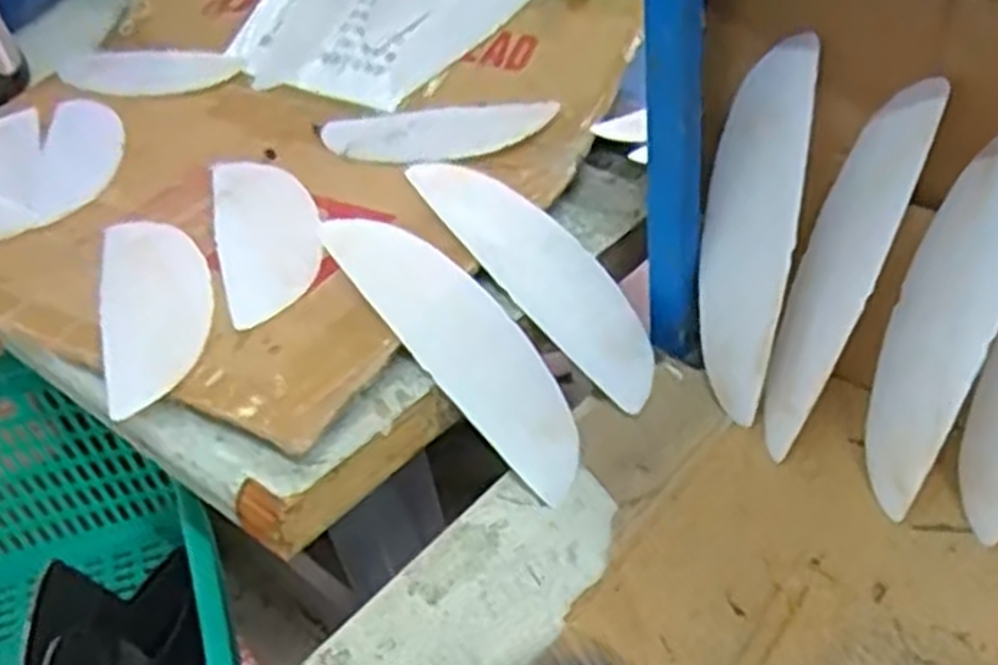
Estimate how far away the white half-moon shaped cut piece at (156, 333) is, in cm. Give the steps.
Opposite edges: (119, 223), (131, 417)
Actual size ~ 13.0 cm
Size in pixels = sqrt((131 - 119)**2 + (417 - 223)**2) = 194 px
Focal length ~ 980 px
Distance from the camera = focal length * actual size / size in pixels = 980 * 13.0 / 194 = 65.7 cm
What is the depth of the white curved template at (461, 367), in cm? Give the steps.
Opposite edges: (330, 220), (567, 493)
Actual size ~ 23.1 cm
Size in pixels = sqrt((567 - 330)**2 + (493 - 220)**2) = 362 px
Distance from the camera = focal length * actual size / size in pixels = 980 * 23.1 / 362 = 62.5 cm
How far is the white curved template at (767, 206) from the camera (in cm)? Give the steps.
Opposite edges: (784, 39), (732, 420)
Actual size ~ 23.8 cm
Size in pixels = sqrt((784 - 732)**2 + (420 - 39)**2) = 385 px
Distance from the camera = focal length * actual size / size in pixels = 980 * 23.8 / 385 = 60.6 cm
